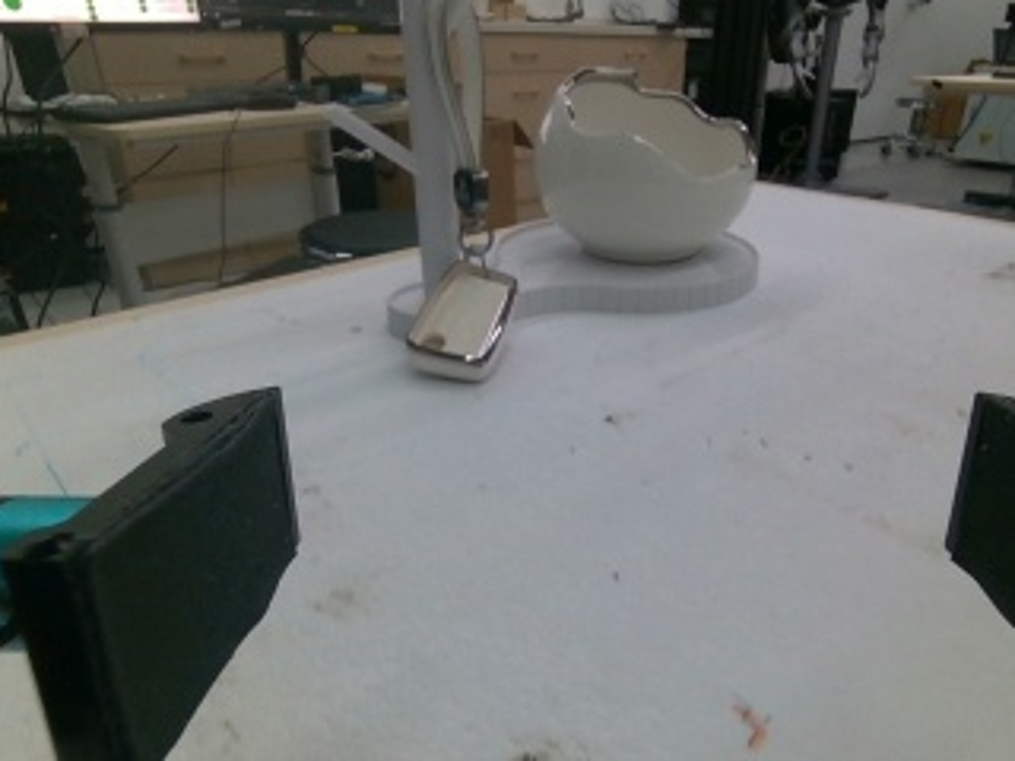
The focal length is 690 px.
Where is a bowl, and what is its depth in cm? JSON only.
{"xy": [645, 160], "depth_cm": 36.8}
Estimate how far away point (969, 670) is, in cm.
16.7
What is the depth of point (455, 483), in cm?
23.6
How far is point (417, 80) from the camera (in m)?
0.305
